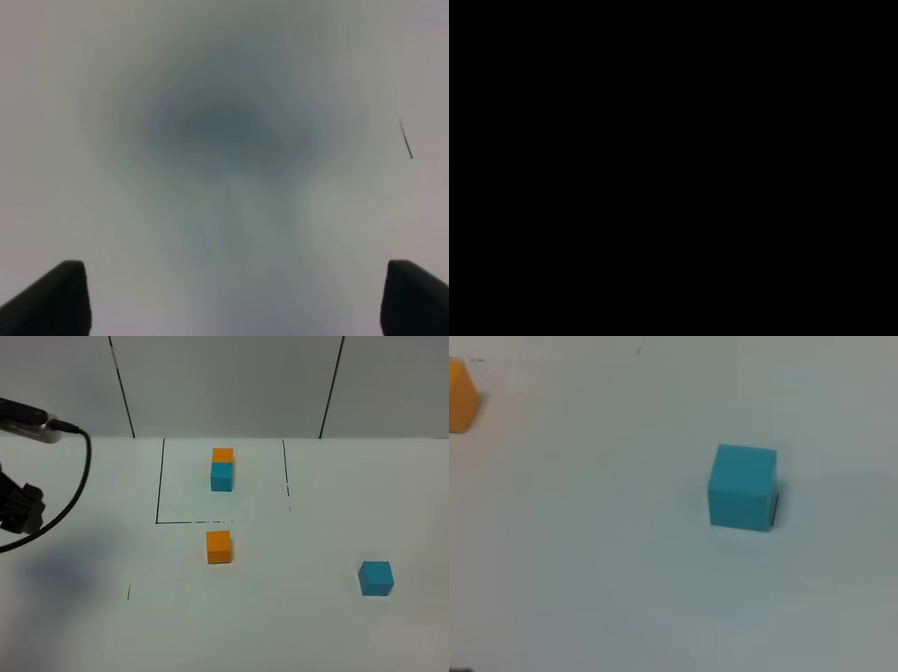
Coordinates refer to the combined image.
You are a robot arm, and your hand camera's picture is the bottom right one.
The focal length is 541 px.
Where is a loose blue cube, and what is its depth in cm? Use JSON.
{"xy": [741, 487], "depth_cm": 33.2}
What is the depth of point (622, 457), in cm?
39.7
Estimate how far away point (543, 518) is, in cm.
36.7
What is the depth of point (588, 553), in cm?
34.8
